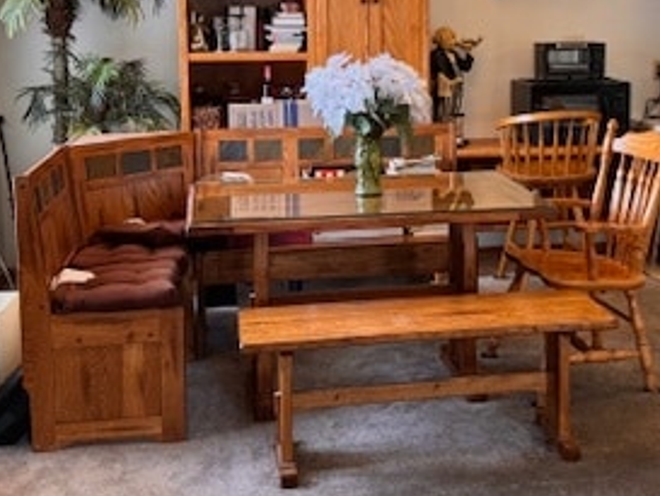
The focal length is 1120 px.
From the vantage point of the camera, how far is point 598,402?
3934mm

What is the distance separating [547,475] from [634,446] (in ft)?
1.20

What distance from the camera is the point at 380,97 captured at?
12.5ft

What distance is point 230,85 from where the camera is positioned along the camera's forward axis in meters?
5.78

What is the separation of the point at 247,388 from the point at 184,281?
1.46 feet

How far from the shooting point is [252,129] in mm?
5213

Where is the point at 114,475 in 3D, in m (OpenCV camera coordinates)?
(-0.63, 0.67, 3.51)

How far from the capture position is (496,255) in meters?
6.02

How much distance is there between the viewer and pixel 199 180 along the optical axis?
5.12 meters

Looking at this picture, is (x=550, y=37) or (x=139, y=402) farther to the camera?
(x=550, y=37)

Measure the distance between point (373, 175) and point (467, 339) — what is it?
2.35 feet

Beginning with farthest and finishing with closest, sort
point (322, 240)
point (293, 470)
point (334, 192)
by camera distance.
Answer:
1. point (322, 240)
2. point (334, 192)
3. point (293, 470)

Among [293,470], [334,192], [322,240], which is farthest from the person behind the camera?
[322,240]

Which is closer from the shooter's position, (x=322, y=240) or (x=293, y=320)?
(x=293, y=320)

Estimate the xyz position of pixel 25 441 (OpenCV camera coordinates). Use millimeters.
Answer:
(-963, 607, 3768)

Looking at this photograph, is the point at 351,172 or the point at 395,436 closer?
the point at 395,436

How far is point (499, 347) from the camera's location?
15.1 feet

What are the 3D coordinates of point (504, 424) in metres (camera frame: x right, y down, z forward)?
(0.58, 0.59, 3.78)

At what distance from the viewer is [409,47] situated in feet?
18.0

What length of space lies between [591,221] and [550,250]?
0.29 metres

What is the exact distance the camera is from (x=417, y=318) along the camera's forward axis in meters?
3.46

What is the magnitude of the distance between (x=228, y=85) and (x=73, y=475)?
2.72m

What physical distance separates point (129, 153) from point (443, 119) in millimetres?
1814
